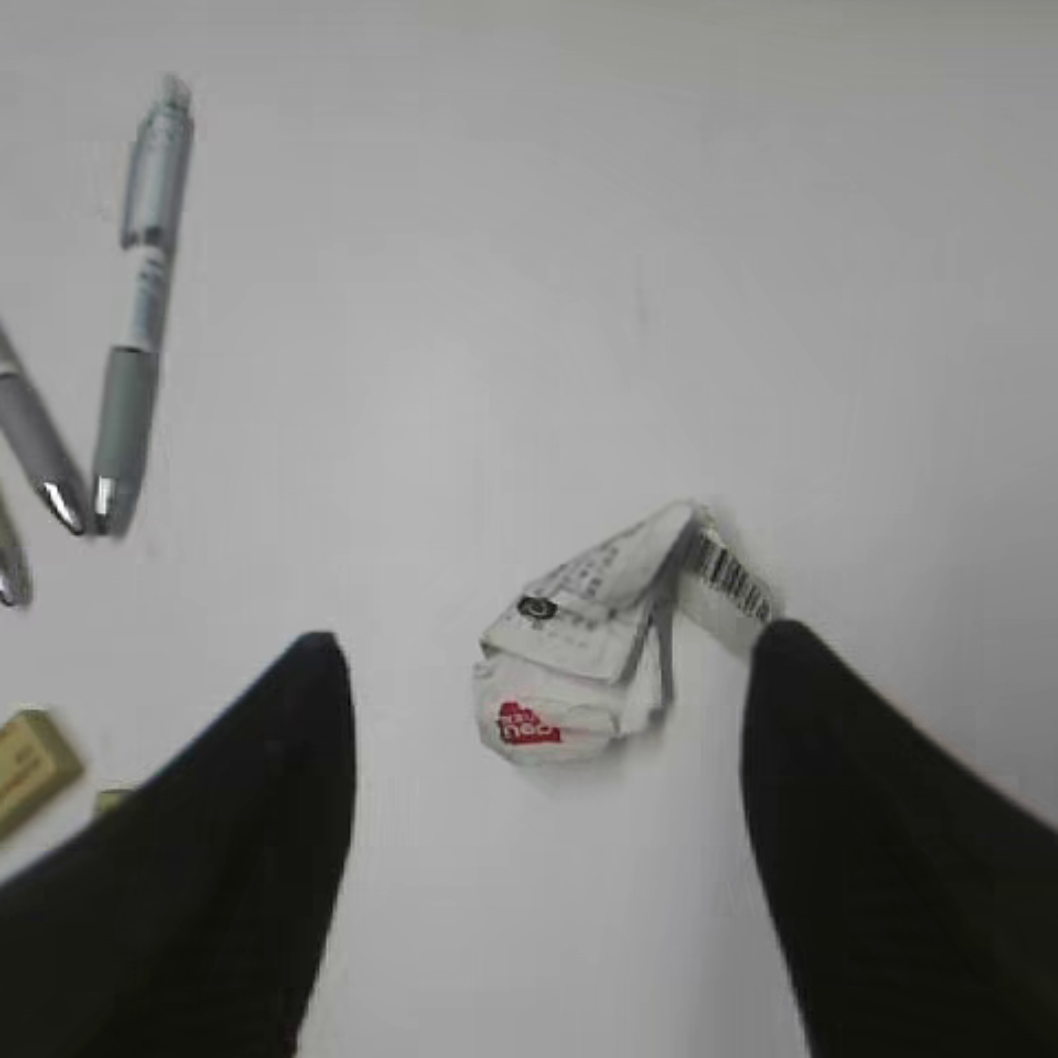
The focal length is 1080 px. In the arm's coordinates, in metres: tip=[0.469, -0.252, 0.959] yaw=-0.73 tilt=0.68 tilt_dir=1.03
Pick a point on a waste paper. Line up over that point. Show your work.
Waste paper: pixel (605, 627)
Spot straight below the gripper: (635, 736)
Offset right in the image ≈ -0.006 m
Offset up in the image ≈ 0.027 m
Image right, in the arm's axes = (cos(yaw), sin(yaw)) = (cos(-0.73), sin(-0.73)) = (0.745, -0.667)
Image up, in the arm's axes = (-sin(yaw), cos(yaw)) = (0.667, 0.745)
Move = offset right × image right + offset up × image up = -0.006 × (0.745, -0.667) + 0.027 × (0.667, 0.745) = (0.014, 0.024) m
Goal = tip + move = (0.469, -0.252) + (0.014, 0.024) = (0.483, -0.228) m
Length of the move = √(0.014² + 0.024²) = 0.028 m
Lined up before moving (within 0.02 m)? 0.028 ≥ 0.02, so no
